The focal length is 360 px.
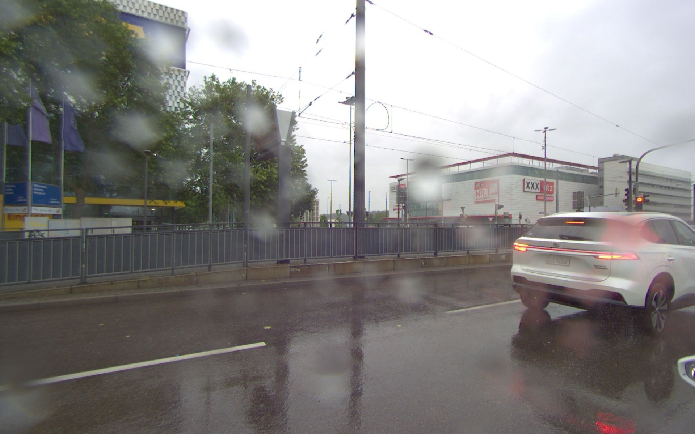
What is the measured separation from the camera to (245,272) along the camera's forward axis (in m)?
7.65

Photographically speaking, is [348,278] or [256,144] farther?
[256,144]

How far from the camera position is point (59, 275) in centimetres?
613

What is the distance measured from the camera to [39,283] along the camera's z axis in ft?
20.1

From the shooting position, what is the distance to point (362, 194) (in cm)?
975

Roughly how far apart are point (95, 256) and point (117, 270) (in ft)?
1.45

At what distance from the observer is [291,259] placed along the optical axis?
8.56 metres

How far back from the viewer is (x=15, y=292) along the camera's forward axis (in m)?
5.71

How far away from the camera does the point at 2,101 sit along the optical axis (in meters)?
21.2

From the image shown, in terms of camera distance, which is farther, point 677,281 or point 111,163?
point 111,163

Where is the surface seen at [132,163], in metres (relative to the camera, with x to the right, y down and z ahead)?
(-21.75, -5.43, 35.59)

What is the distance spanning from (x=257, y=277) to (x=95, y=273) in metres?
2.91

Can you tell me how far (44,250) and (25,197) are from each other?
24953 mm

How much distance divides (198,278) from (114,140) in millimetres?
30674

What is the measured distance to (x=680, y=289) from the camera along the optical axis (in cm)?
526

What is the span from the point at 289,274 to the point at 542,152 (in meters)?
50.1

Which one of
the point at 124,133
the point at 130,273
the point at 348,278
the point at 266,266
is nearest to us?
the point at 130,273

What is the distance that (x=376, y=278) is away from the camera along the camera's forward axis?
879cm

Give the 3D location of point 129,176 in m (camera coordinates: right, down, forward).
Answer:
(-22.23, -4.18, 35.87)

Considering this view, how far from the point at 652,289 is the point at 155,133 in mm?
31401

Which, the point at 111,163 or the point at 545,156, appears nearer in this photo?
the point at 111,163

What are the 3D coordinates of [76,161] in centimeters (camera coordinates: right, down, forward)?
(-2550, -518, 3324)

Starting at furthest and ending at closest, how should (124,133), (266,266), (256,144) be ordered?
(124,133) → (256,144) → (266,266)
